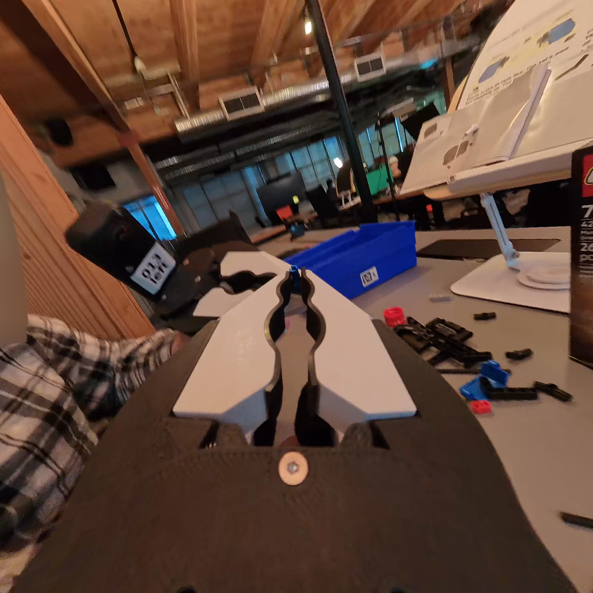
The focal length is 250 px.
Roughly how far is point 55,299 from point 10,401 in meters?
0.466

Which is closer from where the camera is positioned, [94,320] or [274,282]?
[274,282]

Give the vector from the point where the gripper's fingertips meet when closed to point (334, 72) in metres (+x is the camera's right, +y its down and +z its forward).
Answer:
(0.149, -0.875, 0.834)

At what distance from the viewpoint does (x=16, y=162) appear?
51.0 centimetres

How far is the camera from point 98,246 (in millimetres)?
175

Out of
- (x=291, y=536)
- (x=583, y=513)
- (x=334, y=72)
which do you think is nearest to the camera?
(x=291, y=536)

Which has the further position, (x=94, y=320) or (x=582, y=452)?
(x=94, y=320)

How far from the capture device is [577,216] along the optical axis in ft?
0.644

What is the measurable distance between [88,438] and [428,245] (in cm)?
75.6

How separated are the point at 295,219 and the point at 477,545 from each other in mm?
5057

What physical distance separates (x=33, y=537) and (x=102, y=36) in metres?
4.617

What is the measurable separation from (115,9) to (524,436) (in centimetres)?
441.7

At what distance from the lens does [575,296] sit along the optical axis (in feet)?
0.722

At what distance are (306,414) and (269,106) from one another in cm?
548.1

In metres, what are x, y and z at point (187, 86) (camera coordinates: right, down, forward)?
(-1.658, -3.215, 3.800)

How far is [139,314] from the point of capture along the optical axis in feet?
2.402

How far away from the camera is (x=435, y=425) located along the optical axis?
61 mm

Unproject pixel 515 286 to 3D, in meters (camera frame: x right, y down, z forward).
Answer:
(0.325, -0.015, 0.369)

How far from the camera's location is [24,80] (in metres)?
2.930

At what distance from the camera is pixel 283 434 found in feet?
0.946

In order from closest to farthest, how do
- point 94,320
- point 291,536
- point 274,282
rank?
1. point 291,536
2. point 274,282
3. point 94,320

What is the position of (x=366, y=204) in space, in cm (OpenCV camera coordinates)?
(32.7, -43.2, 116.9)

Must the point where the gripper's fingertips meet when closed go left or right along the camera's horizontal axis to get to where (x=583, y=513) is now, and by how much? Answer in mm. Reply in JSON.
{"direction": "right", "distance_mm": 176}

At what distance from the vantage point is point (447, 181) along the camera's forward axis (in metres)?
0.366

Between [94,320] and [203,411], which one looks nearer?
[203,411]

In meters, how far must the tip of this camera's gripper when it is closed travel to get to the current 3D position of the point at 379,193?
2.953

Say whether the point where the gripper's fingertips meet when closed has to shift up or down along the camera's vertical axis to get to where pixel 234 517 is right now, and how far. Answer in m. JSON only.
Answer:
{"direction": "down", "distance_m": 0.053}
